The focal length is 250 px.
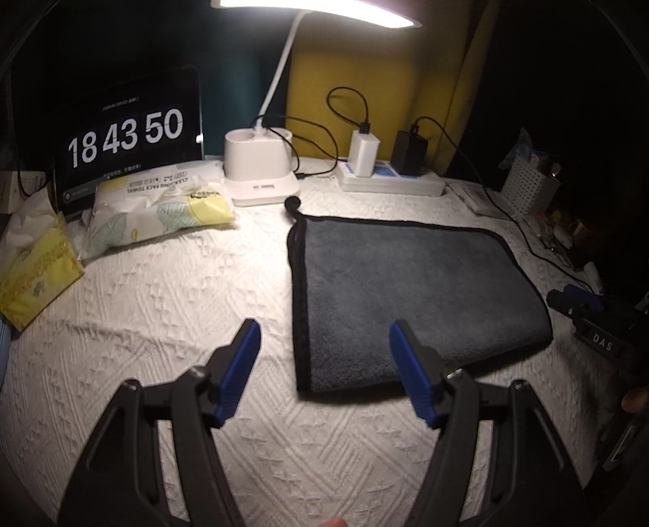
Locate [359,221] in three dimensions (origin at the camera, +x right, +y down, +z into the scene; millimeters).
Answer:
(44, -49, 295)

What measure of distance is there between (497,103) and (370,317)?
1.647ft

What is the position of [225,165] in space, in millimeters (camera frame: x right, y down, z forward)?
(-135, -134, 307)

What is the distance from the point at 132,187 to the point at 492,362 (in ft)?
1.424

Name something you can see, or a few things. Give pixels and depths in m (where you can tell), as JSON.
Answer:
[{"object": "clock screen", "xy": [126, 136]}, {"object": "face-towel pack", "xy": [162, 202], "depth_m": 0.210}]

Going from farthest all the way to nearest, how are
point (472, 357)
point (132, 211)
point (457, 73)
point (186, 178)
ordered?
1. point (457, 73)
2. point (186, 178)
3. point (132, 211)
4. point (472, 357)

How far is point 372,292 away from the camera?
0.217 metres

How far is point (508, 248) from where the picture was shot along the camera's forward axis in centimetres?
28.3

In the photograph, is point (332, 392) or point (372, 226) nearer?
point (332, 392)

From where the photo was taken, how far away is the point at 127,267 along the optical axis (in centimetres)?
19.7

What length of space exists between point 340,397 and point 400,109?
1.315 feet

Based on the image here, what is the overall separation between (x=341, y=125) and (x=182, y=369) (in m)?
0.392

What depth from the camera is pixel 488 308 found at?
0.213 meters

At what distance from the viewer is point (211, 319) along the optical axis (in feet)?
0.600

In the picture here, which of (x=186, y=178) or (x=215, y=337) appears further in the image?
(x=186, y=178)

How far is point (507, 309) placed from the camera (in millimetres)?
211

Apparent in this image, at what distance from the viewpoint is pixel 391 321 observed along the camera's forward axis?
0.193 meters

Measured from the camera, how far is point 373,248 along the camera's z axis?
26.0 cm
